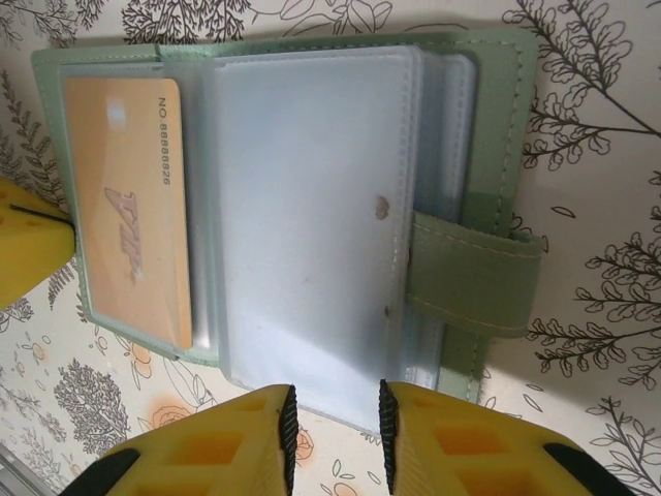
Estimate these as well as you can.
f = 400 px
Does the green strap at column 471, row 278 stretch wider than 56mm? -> no
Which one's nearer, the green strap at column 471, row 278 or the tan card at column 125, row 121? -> Going with the green strap.
